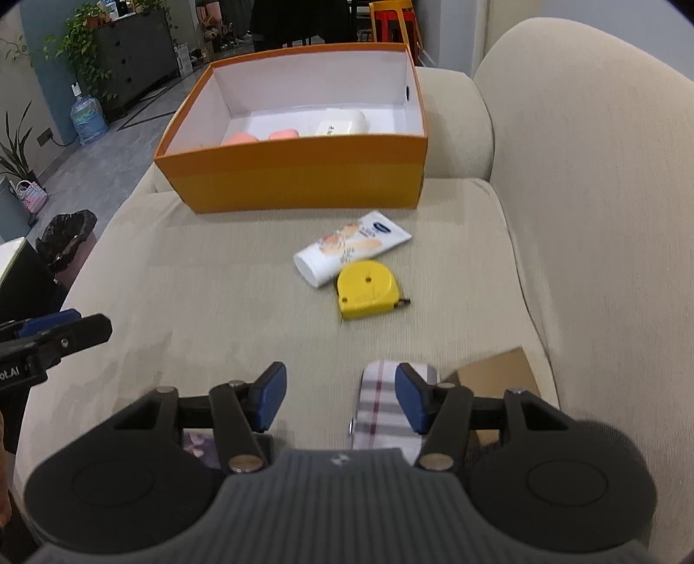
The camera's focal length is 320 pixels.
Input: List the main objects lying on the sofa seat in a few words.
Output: Open box, white tube, tape measure, plaid case, brown box
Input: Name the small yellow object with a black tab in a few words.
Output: A tape measure
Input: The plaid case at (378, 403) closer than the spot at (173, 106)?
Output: Yes
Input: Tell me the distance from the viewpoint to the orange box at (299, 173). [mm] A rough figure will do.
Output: About 325mm
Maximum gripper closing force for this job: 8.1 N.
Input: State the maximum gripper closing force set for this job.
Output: The maximum gripper closing force is 8.1 N.
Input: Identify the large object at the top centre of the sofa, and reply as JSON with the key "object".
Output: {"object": "open orange and white box"}
